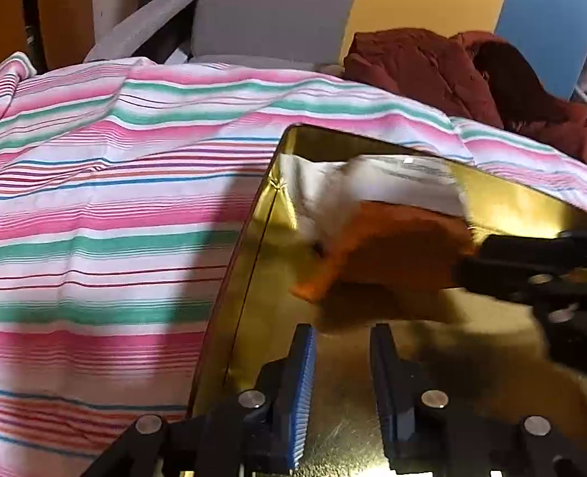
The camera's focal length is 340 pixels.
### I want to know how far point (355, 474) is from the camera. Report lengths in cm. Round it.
12 centimetres, roughly.

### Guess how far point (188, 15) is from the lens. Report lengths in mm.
Around 707 millimetres.

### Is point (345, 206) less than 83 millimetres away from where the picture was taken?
No.

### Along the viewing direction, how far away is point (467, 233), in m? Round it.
Roughly 0.14 metres.

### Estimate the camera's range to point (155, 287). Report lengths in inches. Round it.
Around 7 inches.

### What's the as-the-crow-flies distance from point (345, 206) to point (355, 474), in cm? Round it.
The distance is about 12 centimetres.

